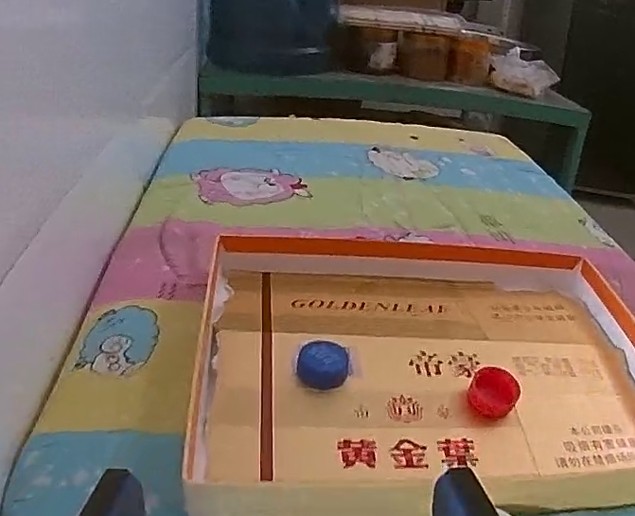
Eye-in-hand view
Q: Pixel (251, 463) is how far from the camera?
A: 11.0 inches.
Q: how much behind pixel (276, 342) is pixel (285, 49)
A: 28.5 inches.
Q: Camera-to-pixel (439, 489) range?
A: 4.3 inches.
